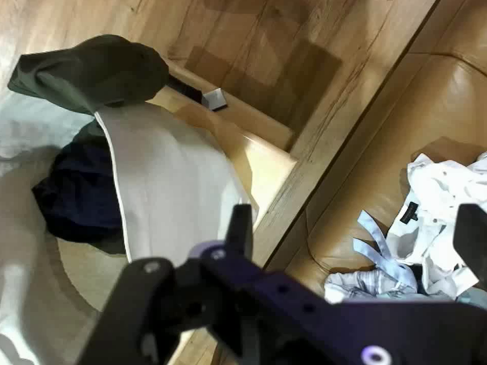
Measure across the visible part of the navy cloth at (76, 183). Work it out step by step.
Actual size ≈ 18.6 cm
Edge pixels: (62, 149), (99, 240)
Size in the image = √((99 − 62)² + (240 − 149)²) = 98 px
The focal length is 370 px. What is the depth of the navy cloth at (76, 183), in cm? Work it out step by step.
Depth = focal length × actual size ÷ size in the image = 370 × 18.6 ÷ 98 = 70.2 cm
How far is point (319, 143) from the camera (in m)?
1.315
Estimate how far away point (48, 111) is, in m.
0.619
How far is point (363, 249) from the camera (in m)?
0.912
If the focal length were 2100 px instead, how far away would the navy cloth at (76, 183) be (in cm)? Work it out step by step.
Depth = focal length × actual size ÷ size in the image = 2100 × 18.6 ÷ 98 = 398.6 cm
